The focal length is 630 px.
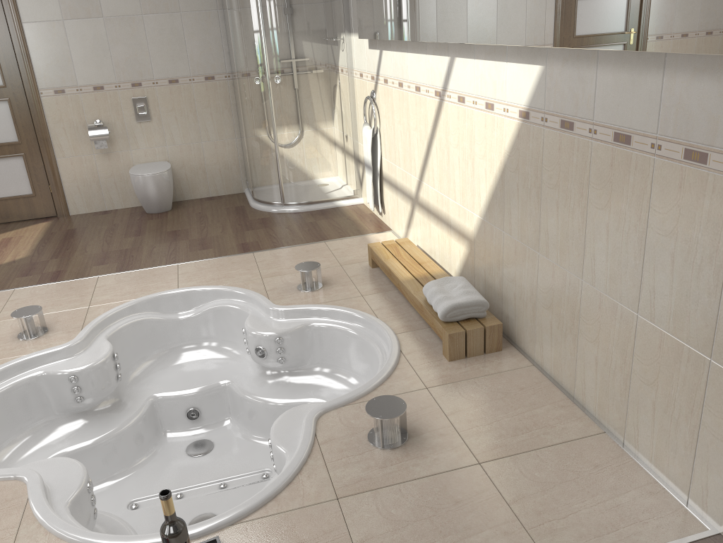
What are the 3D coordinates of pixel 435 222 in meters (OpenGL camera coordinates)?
(0.43, 0.29, -3.64)

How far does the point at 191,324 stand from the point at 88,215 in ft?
7.72

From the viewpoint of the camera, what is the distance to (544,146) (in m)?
2.37

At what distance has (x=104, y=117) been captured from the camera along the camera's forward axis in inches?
208

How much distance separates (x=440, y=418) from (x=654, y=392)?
2.53 ft

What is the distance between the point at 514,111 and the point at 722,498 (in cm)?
156

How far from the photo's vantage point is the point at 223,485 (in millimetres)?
3069

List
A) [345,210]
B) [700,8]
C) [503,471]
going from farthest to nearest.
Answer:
1. [345,210]
2. [503,471]
3. [700,8]

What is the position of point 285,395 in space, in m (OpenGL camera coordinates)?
(-0.40, -0.66, -3.33)

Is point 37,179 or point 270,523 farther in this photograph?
point 37,179

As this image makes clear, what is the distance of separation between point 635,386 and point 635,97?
0.92 meters

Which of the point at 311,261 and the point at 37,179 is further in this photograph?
the point at 37,179

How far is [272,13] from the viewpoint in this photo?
4580 millimetres

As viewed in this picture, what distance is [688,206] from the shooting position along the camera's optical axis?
5.61 feet

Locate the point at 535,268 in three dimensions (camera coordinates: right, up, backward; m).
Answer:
(0.72, 0.01, -2.58)

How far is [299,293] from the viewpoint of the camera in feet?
11.8

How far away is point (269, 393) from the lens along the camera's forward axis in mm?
3355

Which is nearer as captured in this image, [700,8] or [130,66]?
[700,8]

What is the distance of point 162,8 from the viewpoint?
5.13 m

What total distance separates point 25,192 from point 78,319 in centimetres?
250

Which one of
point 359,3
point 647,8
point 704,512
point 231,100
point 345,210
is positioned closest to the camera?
point 647,8

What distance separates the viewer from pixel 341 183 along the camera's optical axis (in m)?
5.14

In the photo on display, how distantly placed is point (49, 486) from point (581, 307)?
80.0 inches
